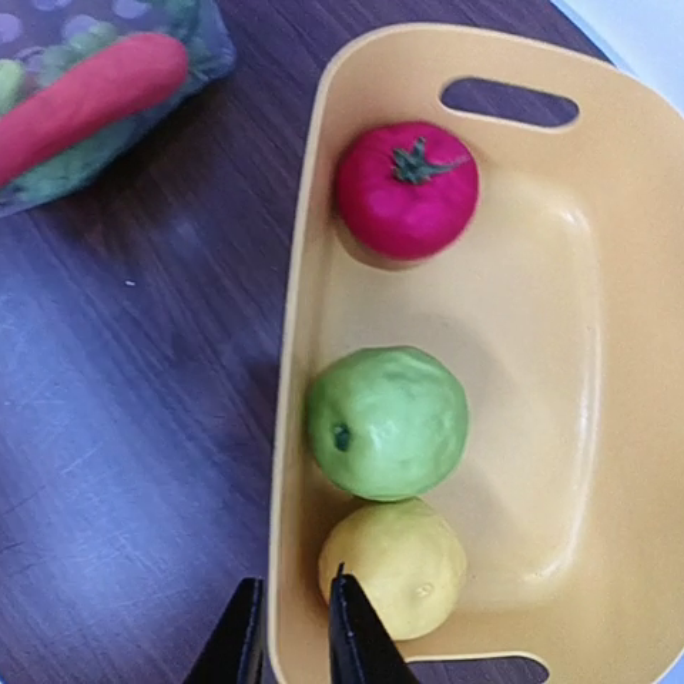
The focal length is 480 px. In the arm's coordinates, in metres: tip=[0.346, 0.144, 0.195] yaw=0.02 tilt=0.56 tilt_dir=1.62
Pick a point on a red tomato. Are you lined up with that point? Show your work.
Red tomato: at (406, 190)
Spot straight below the gripper: (300, 502)
Error right in the picture ≈ 0.055 m
Error up in the picture ≈ 0.145 m
Picture right, in the arm's axes = (cos(yaw), sin(yaw)) = (cos(0.02), sin(0.02)) = (1.000, 0.020)
Picture up, in the arm's axes = (-sin(yaw), cos(yaw)) = (-0.020, 1.000)
Move = error right × picture right + error up × picture up = 0.055 × (1.000, 0.020) + 0.145 × (-0.020, 1.000) = (0.052, 0.146) m
Target = tip + move = (0.346, 0.144) + (0.052, 0.146) = (0.398, 0.290) m
Length of the move = √(0.052² + 0.146²) = 0.155 m
Lined up (within 0.02 m)? 0.155 ≥ 0.02, so no
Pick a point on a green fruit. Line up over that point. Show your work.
Green fruit: at (388, 422)
Spot straight below the gripper: (300, 502)
Error right in the picture ≈ 0.038 m
Error up in the picture ≈ 0.034 m
Picture right, in the arm's axes = (cos(yaw), sin(yaw)) = (cos(0.02), sin(0.02)) = (1.000, 0.020)
Picture up, in the arm's axes = (-sin(yaw), cos(yaw)) = (-0.020, 1.000)
Move = error right × picture right + error up × picture up = 0.038 × (1.000, 0.020) + 0.034 × (-0.020, 1.000) = (0.037, 0.035) m
Target = tip + move = (0.346, 0.144) + (0.037, 0.035) = (0.383, 0.179) m
Length of the move = √(0.037² + 0.035²) = 0.051 m
Lined up before the move (within 0.02 m)? 0.051 ≥ 0.02, so no
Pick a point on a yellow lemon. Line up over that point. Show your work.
Yellow lemon: at (394, 567)
Spot straight below the gripper: (300, 502)
Error right in the picture ≈ 0.041 m
Error up in the picture ≈ -0.032 m
Picture right, in the arm's axes = (cos(yaw), sin(yaw)) = (cos(0.02), sin(0.02)) = (1.000, 0.020)
Picture up, in the arm's axes = (-sin(yaw), cos(yaw)) = (-0.020, 1.000)
Move = error right × picture right + error up × picture up = 0.041 × (1.000, 0.020) + (-0.032) × (-0.020, 1.000) = (0.042, -0.031) m
Target = tip + move = (0.346, 0.144) + (0.042, -0.031) = (0.388, 0.113) m
Length of the move = √(0.042² + (-0.031)²) = 0.052 m
Lined up before the move (within 0.02 m)? 0.052 ≥ 0.02, so no
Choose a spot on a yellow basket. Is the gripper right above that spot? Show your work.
Yellow basket: at (624, 429)
Spot straight below the gripper: (300, 502)
Error right in the picture ≈ 0.195 m
Error up in the picture ≈ 0.019 m
Picture right, in the arm's axes = (cos(yaw), sin(yaw)) = (cos(0.02), sin(0.02)) = (1.000, 0.020)
Picture up, in the arm's axes = (-sin(yaw), cos(yaw)) = (-0.020, 1.000)
Move = error right × picture right + error up × picture up = 0.195 × (1.000, 0.020) + 0.019 × (-0.020, 1.000) = (0.195, 0.023) m
Target = tip + move = (0.346, 0.144) + (0.195, 0.023) = (0.541, 0.167) m
Length of the move = √(0.195² + 0.023²) = 0.196 m
Lined up (within 0.02 m)? 0.196 ≥ 0.02, so no
